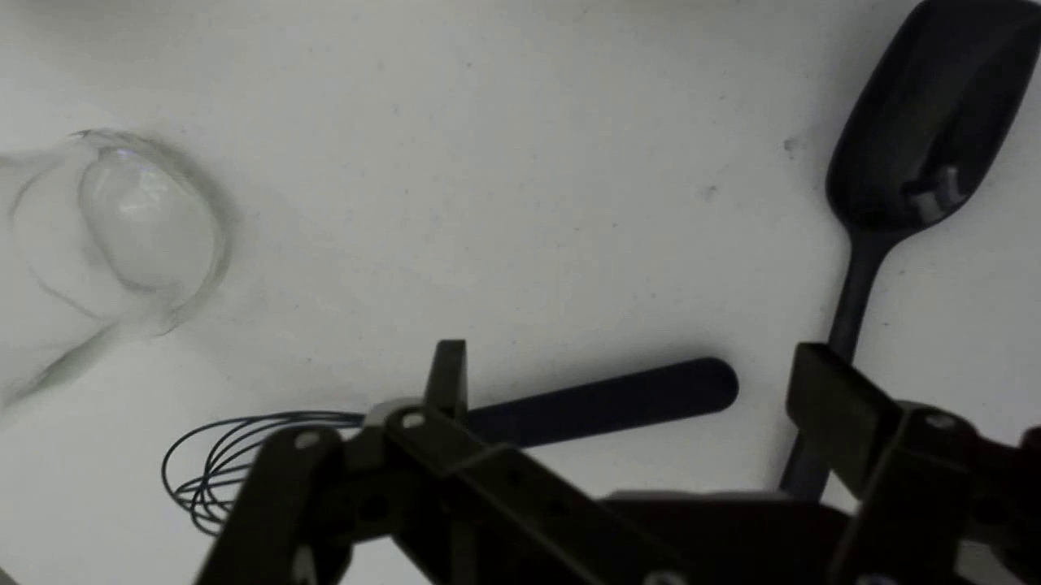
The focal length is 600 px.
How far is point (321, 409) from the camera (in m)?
0.298
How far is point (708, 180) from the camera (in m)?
0.241
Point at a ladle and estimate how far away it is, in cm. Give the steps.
Position in the image: (920, 122)
Edge pixels: (843, 133), (969, 196)
Apparent size = sqrt((969 - 843)^2 + (196 - 133)^2) = 141 px
Actual size ≈ 4.9 cm
Distance from the camera = focal length * actual size / apparent size = 600 * 4.9 / 141 = 20.9 cm
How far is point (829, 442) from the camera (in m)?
0.141
